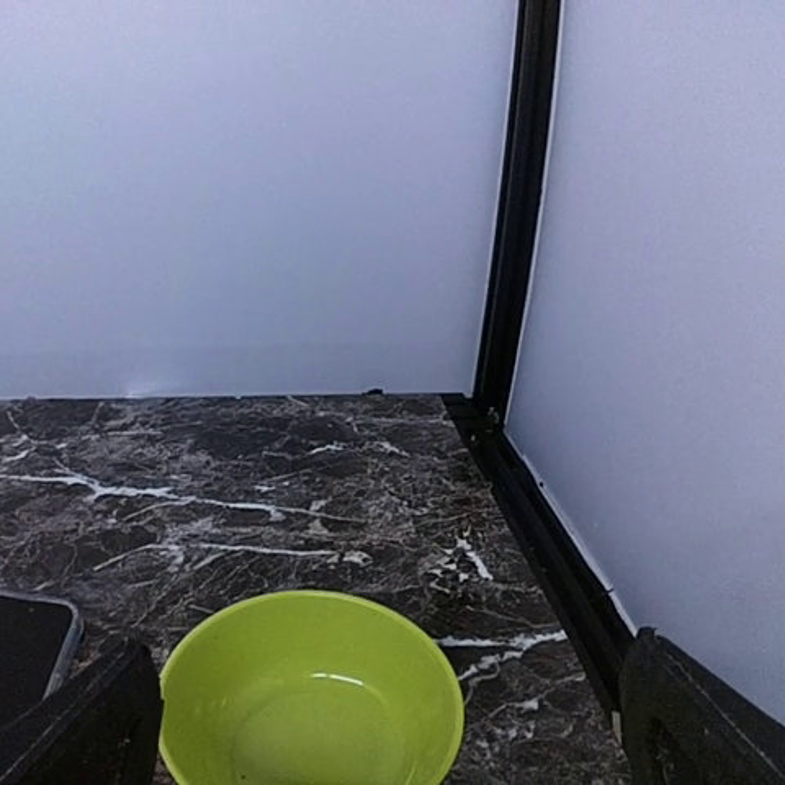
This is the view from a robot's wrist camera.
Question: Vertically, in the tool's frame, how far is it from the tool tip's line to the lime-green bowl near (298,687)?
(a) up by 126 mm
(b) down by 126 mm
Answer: b

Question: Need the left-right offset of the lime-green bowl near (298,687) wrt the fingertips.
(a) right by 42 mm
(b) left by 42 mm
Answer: b

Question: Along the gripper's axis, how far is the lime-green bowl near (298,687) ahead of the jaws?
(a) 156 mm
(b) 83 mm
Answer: b

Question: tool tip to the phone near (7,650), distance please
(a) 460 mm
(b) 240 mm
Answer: b

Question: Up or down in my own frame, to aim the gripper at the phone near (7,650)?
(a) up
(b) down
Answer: b

